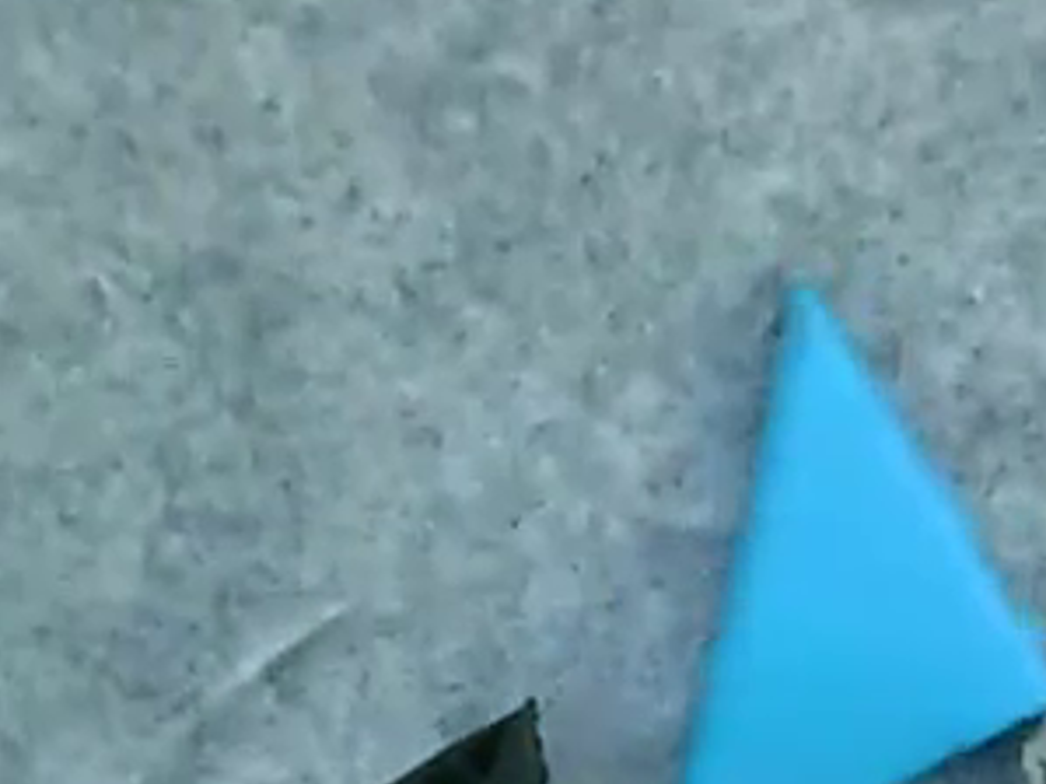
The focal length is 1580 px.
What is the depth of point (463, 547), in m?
0.120
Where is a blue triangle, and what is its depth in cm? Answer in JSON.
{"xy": [876, 652], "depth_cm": 11.2}
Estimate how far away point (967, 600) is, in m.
0.111
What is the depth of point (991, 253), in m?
0.111
